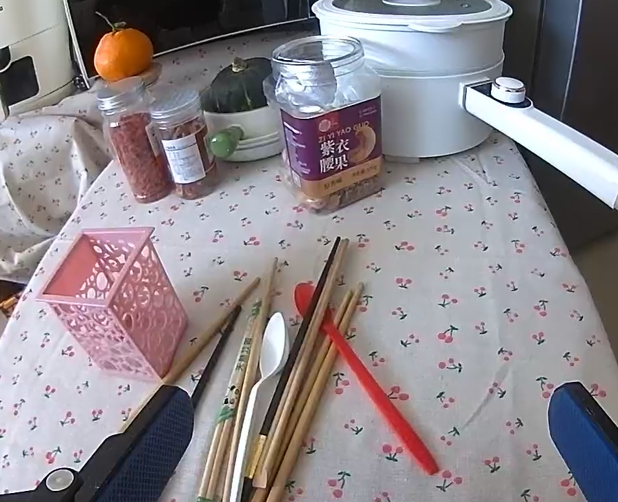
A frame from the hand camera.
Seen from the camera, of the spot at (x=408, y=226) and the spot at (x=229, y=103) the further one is the spot at (x=229, y=103).
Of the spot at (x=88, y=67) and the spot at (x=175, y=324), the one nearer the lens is the spot at (x=175, y=324).
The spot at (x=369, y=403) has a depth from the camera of 11in.
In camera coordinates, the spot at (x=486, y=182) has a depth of 17in.
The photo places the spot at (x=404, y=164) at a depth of 19in.
